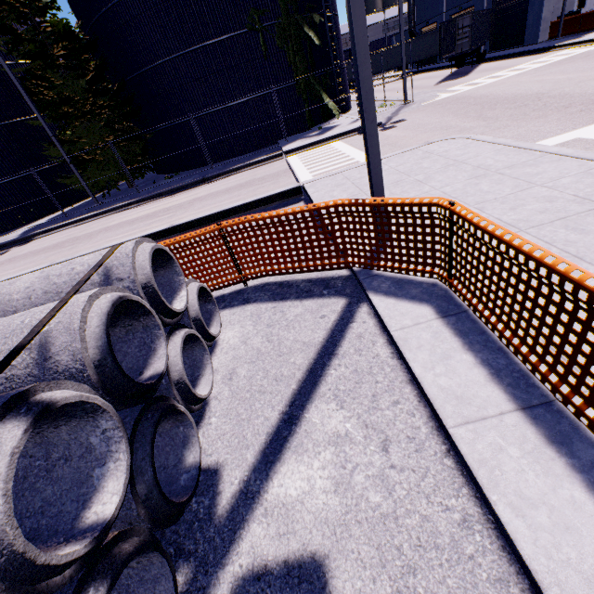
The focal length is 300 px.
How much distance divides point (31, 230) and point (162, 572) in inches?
968

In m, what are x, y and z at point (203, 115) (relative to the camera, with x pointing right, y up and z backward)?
(-6.03, 11.73, -19.20)

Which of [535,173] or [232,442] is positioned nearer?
[232,442]

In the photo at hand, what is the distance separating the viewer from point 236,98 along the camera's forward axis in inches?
737

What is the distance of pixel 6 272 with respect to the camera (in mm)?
12320

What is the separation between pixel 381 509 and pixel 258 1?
23.5 metres

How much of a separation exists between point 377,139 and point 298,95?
19101mm

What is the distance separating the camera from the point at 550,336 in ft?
7.82

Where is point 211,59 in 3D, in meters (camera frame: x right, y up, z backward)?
(-5.07, 14.01, -17.55)

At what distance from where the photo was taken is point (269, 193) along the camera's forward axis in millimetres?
9891

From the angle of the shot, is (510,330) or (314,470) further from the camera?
(510,330)

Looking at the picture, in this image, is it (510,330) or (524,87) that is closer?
(510,330)

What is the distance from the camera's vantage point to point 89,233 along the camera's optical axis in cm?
1405

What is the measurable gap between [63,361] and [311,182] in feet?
29.3

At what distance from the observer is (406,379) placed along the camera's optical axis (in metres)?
3.13

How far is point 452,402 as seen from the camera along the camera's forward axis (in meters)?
2.65

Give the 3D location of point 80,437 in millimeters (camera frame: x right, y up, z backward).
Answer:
(-1514, -982, -2074)

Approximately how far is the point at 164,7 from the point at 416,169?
59.9ft

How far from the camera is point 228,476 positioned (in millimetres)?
2811

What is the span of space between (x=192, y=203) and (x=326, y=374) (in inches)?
472

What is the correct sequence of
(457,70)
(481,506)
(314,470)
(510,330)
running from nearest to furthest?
(481,506)
(314,470)
(510,330)
(457,70)

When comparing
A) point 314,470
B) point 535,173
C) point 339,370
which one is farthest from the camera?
point 535,173

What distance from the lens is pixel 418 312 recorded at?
3.66 meters
